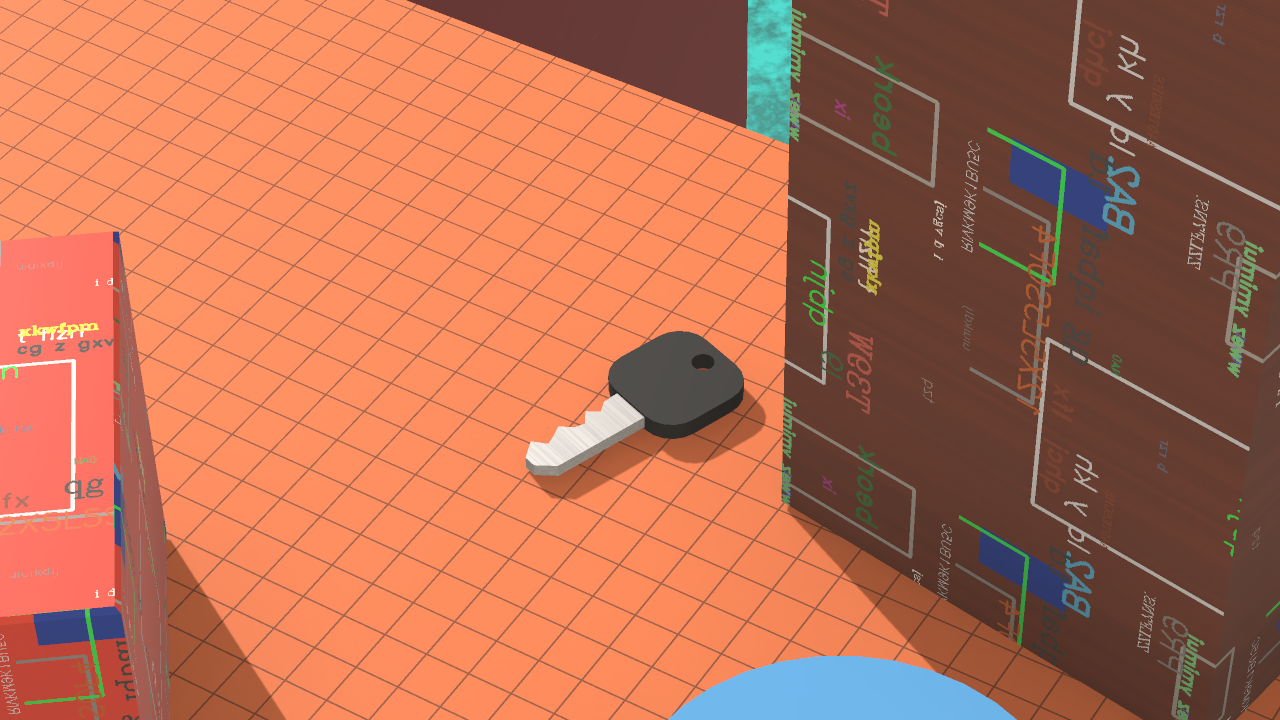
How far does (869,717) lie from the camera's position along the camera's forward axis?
50.3cm

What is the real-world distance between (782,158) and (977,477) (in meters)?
0.121

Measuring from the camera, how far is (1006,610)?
1.755 feet

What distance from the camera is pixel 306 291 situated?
0.601m

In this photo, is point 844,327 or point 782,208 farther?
point 782,208

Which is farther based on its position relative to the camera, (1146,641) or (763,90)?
(763,90)

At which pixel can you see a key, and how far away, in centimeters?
(649, 400), 57.5 centimeters

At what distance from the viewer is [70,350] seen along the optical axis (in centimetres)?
49.3

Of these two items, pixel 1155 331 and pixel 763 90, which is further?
pixel 763 90

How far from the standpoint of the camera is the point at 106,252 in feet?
1.668

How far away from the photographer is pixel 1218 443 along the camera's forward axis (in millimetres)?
479

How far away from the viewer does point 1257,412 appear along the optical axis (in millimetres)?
471

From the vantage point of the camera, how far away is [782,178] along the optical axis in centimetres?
62.2

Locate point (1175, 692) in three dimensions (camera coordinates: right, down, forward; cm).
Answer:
(8.1, 5.1, 51.7)

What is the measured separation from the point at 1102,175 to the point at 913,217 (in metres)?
0.040

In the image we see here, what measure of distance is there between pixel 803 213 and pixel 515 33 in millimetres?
998

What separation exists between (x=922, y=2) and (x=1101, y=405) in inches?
2.60

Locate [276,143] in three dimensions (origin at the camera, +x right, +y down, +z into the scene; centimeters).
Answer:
(-6.7, -4.0, 63.1)
